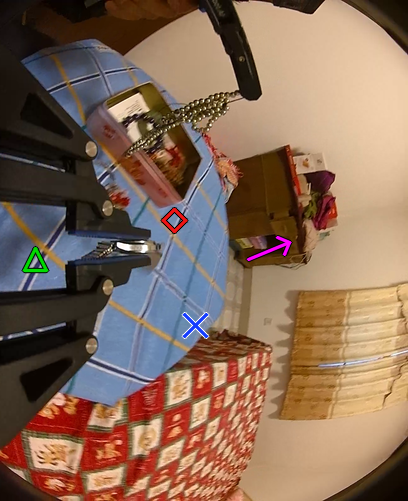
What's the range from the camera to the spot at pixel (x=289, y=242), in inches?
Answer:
60.3 in
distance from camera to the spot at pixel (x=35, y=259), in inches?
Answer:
5.6 in
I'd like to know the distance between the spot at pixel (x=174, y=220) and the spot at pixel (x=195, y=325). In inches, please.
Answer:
8.0 in
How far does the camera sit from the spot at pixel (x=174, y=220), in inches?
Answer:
13.5 in
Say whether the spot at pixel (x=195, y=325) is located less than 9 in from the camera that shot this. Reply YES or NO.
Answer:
NO
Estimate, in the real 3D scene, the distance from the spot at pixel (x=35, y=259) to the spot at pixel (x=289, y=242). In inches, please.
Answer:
67.3 in
